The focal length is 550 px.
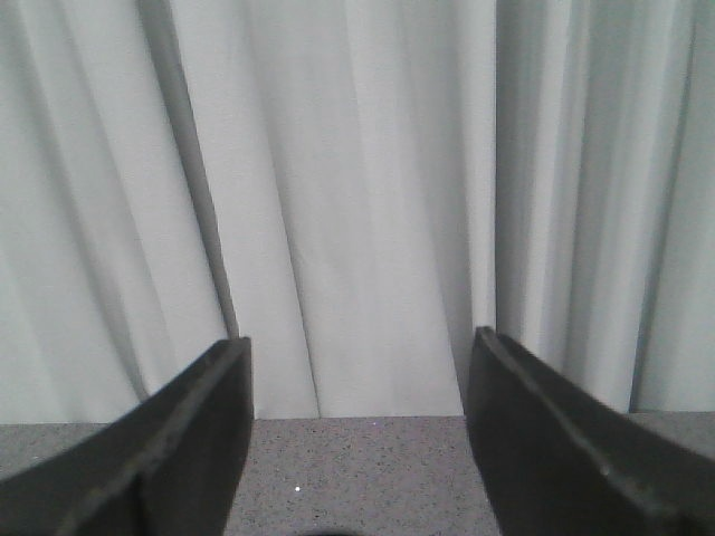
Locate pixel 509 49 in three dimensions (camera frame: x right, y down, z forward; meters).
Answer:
(0.164, -0.210, 0.597)

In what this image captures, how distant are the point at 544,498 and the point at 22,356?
2.566ft

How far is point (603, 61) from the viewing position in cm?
58.1

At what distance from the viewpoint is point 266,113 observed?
0.60 metres

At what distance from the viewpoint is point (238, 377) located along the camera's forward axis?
0.11 m

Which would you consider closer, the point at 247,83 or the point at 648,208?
the point at 247,83

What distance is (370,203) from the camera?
626 mm

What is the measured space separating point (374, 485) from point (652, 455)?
603 mm

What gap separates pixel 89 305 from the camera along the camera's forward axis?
0.68 metres

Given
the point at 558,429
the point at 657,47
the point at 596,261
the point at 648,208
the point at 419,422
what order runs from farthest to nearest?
the point at 419,422 → the point at 596,261 → the point at 648,208 → the point at 657,47 → the point at 558,429

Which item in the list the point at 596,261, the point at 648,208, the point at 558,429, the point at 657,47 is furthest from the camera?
the point at 596,261

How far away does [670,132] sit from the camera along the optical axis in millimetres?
597

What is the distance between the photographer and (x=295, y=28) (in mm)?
570

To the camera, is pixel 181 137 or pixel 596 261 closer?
pixel 181 137

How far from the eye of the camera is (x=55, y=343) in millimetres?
700

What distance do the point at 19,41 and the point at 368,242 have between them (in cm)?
42.7

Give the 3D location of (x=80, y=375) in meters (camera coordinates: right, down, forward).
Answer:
(-0.361, 0.173, 0.720)

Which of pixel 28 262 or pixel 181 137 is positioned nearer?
pixel 181 137

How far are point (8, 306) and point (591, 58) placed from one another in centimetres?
73.1

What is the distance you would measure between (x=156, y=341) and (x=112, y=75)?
0.33 meters

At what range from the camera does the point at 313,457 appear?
665 mm

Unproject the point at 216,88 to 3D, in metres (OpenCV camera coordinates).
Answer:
(-0.146, -0.159, 0.566)

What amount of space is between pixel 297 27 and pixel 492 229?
0.31 m
